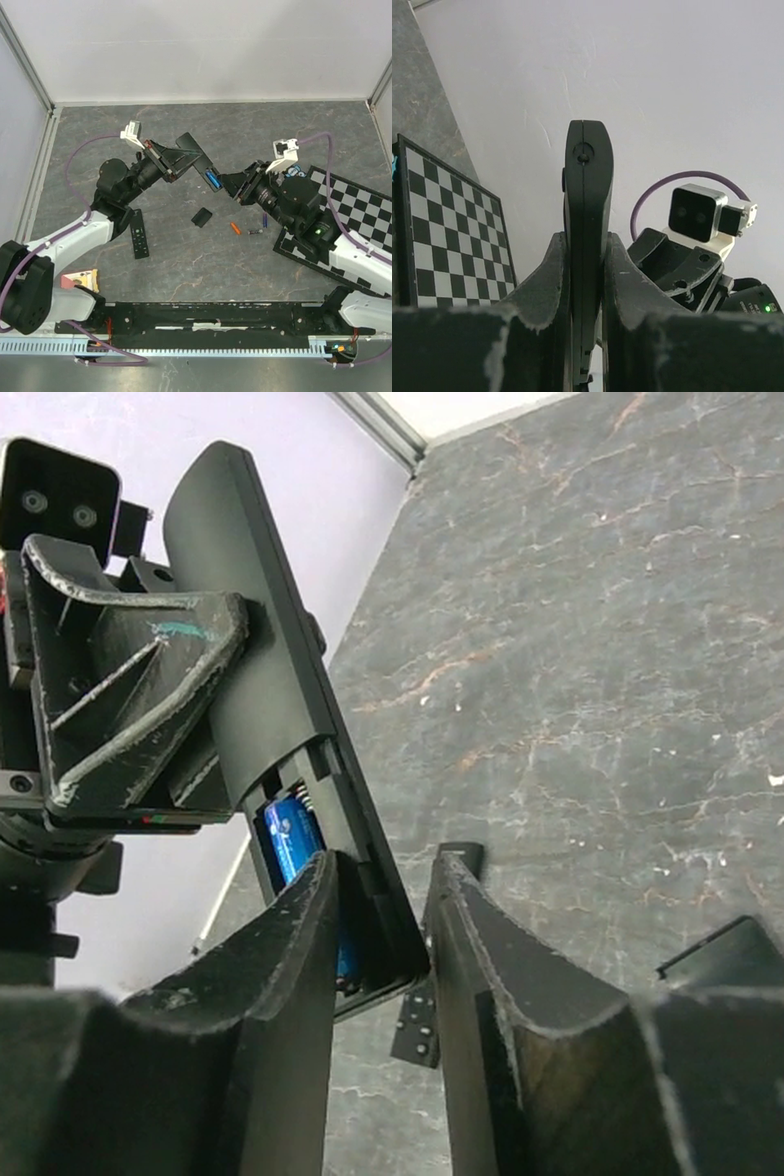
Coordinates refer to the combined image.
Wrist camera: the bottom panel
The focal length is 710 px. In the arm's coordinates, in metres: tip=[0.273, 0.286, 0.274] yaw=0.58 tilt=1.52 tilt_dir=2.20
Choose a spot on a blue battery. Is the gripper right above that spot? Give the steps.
Blue battery: pixel (290, 838)
Spot straight below the gripper: (385, 865)
Gap right in the image ≈ -0.019 m
Gap up in the image ≈ 0.010 m
Image right, in the arm's axes = (cos(yaw), sin(yaw)) = (cos(0.58), sin(0.58)) = (0.836, 0.548)
Image up, in the arm's axes = (-sin(yaw), cos(yaw)) = (-0.548, 0.836)
Move = gap right × image right + gap up × image up = -0.019 × (0.836, 0.548) + 0.010 × (-0.548, 0.836) = (-0.021, -0.002) m
New position = tip + move = (0.273, 0.286) + (-0.021, -0.002) = (0.252, 0.284) m
Length of the move = √((-0.021)² + (-0.002)²) = 0.021 m
Lined up (within 0.02 m)? 0.021 ≥ 0.02, so no
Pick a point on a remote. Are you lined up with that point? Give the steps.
Remote: pixel (281, 678)
Spot straight below the gripper: (385, 865)
Gap right in the image ≈ -0.008 m
Gap up in the image ≈ 0.042 m
Image right, in the arm's axes = (cos(yaw), sin(yaw)) = (cos(0.58), sin(0.58)) = (0.836, 0.548)
Image up, in the arm's axes = (-sin(yaw), cos(yaw)) = (-0.548, 0.836)
Move = gap right × image right + gap up × image up = -0.008 × (0.836, 0.548) + 0.042 × (-0.548, 0.836) = (-0.030, 0.031) m
New position = tip + move = (0.273, 0.286) + (-0.030, 0.031) = (0.243, 0.317) m
Length of the move = √((-0.030)² + 0.031²) = 0.043 m
Lined up (within 0.02 m)? 0.043 ≥ 0.02, so no
